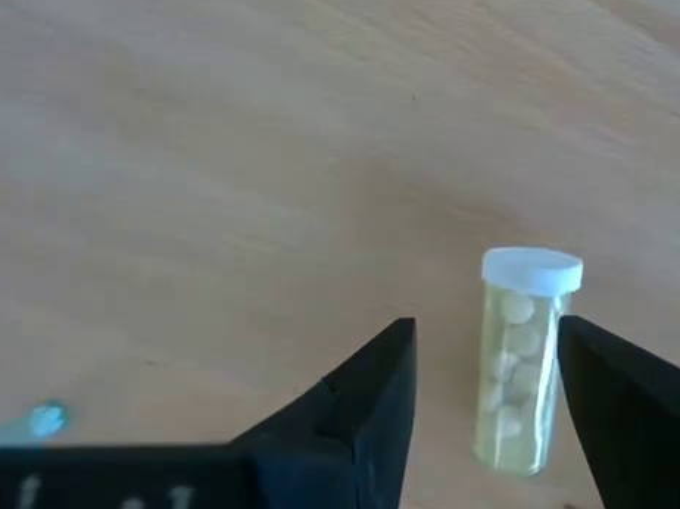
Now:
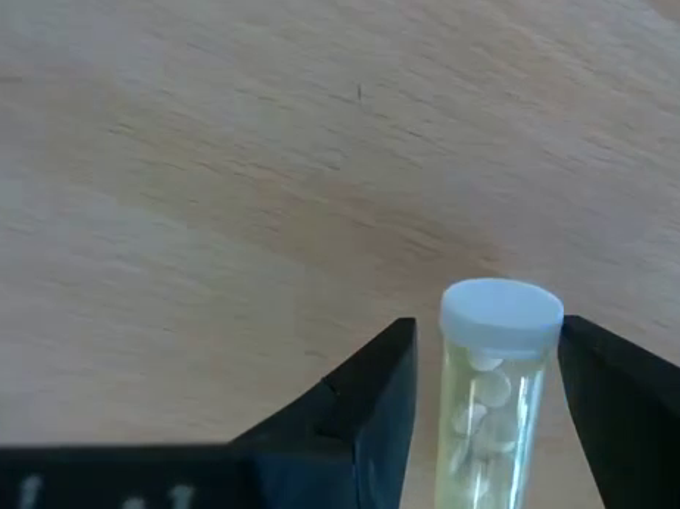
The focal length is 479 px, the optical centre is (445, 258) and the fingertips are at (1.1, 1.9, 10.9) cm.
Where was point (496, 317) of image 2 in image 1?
[527, 271]
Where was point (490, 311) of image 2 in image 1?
[522, 269]
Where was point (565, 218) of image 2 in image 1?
[581, 198]
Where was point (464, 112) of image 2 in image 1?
[495, 113]
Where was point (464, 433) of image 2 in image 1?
[499, 378]
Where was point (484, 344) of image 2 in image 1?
[519, 297]
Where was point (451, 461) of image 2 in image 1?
[489, 402]
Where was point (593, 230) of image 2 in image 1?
[605, 208]
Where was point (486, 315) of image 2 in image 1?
[519, 272]
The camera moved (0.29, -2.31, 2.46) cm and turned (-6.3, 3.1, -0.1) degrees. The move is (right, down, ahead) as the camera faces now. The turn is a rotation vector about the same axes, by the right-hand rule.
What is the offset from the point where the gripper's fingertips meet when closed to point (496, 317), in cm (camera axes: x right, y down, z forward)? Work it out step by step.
Same point in image 1: (527, 271)
Lens distortion: small
With the camera's turn undone = (527, 271) rotated by (6.3, -3.1, 0.1) degrees = (501, 218)
Parallax in y = 218 - 317 = -99 px
Pixels from centre = 218 - 258 = -40 px
Depth = (focal length * move down - pixels from centre * move ahead) / parallax = (479 * (-2.31) - (-40) * 2.46) / (-99) = (-1106.49 - (-98.4)) / (-99) = -1008.09 / (-99) = 10.2 cm
Right of the camera = (x - centre x) * depth / focal length = (496 - 445) * 10.2 / 479 = 1.1 cm
Down from the camera = (y - centre y) * depth / focal length = (317 - 258) * 10.2 / 479 = 1.3 cm
Offset = (right, down, depth) - fingertips = (1.1, 1.3, 10.2) - (1.1, 1.9, 10.9) = (0.0, -0.6, -0.7) cm
Would the fingertips close on that exact spot? yes
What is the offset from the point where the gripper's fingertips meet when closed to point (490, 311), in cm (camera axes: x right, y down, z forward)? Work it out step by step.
Same point in image 1: (522, 269)
Lens distortion: small
With the camera's turn undone = (522, 269) rotated by (6.3, -3.1, 0.1) degrees = (496, 216)
Parallax in y = 216 - 311 = -95 px
Pixels from centre = 216 - 258 = -42 px
Depth = (focal length * move down - pixels from centre * move ahead) / parallax = (479 * (-2.31) - (-42) * 2.46) / (-95) = (-1106.49 - (-103.32)) / (-95) = -1003.17 / (-95) = 10.6 cm
Right of the camera = (x - centre x) * depth / focal length = (490 - 445) * 10.6 / 479 = 1.0 cm
Down from the camera = (y - centre y) * depth / focal length = (311 - 258) * 10.6 / 479 = 1.2 cm
Offset = (right, down, depth) - fingertips = (1.0, 1.2, 10.6) - (1.1, 1.9, 10.9) = (-0.1, -0.7, -0.3) cm
Would the fingertips close on that exact spot? yes
